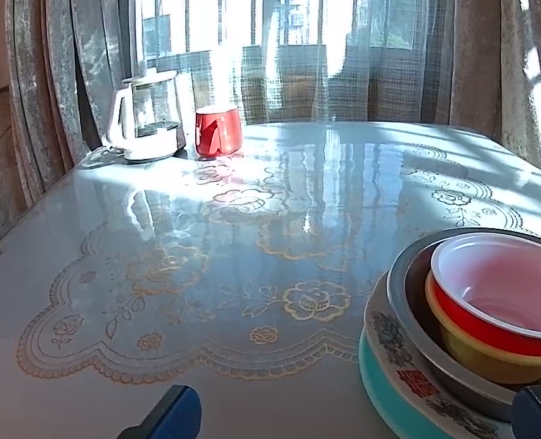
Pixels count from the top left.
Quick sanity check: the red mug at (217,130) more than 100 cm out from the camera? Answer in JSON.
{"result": false}

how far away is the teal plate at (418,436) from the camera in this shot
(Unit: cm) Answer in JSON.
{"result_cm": 16.4}

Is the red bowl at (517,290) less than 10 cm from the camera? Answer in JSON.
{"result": false}

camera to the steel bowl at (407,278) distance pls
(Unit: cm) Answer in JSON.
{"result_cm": 20.7}

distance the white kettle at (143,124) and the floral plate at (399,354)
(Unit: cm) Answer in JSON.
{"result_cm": 67.1}

